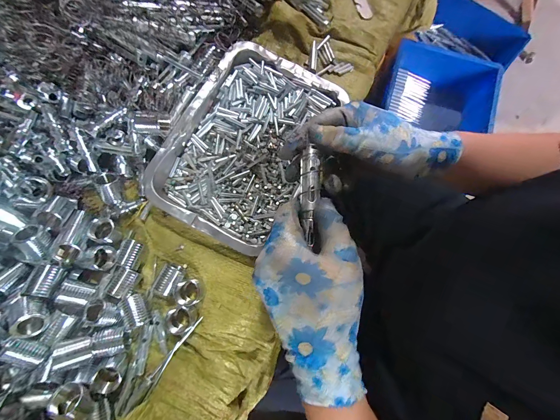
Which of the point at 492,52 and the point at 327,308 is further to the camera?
the point at 492,52

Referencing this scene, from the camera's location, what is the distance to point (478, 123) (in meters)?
0.91

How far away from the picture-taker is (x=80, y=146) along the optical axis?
1.055ft

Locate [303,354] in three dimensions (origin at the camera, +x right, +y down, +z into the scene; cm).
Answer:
(1.7, 10.3, 19.5)

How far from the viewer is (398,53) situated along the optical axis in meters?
0.83

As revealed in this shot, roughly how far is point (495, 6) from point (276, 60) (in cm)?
145.7

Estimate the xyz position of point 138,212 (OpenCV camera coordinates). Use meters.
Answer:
(-0.181, 0.004, 0.350)

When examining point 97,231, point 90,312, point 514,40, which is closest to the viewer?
point 90,312

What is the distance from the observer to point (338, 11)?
425 mm

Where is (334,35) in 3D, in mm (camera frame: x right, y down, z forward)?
(81, -261, 409)

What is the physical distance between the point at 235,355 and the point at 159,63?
15.04 inches

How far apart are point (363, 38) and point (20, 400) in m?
0.61

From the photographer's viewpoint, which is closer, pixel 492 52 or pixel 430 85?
pixel 430 85

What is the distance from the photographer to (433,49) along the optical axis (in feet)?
2.61

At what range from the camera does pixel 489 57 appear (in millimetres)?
1104

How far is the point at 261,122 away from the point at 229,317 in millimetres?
250

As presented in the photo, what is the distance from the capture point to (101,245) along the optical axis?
32.7 cm

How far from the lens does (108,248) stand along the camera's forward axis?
0.33m

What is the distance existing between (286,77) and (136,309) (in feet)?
1.14

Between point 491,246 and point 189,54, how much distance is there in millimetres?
418

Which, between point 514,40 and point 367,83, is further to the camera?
point 514,40

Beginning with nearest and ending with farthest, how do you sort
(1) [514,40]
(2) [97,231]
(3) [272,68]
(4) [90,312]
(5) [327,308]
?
(5) [327,308] → (4) [90,312] → (2) [97,231] → (3) [272,68] → (1) [514,40]

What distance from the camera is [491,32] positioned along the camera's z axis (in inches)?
41.37
